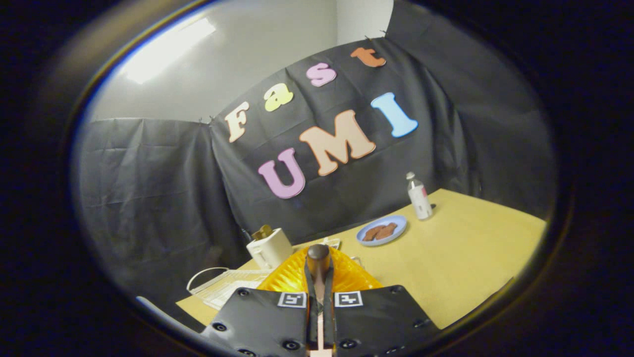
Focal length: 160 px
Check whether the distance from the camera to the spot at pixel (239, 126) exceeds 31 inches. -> yes
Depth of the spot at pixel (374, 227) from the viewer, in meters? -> 0.587 meters
